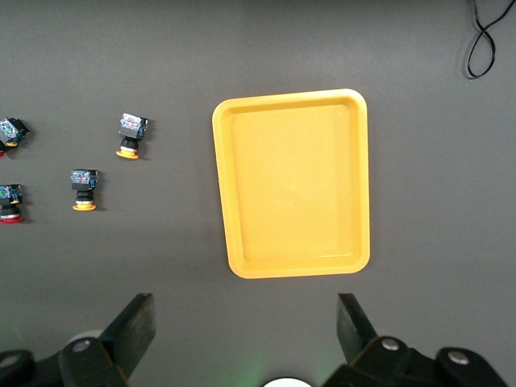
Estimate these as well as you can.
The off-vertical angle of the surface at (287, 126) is 90 deg.
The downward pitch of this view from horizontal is 78 deg.
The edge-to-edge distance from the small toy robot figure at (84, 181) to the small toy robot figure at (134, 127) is 6.6 cm.
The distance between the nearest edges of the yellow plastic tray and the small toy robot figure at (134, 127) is 13.3 cm.
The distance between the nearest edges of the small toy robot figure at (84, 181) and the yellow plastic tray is 24.6 cm.
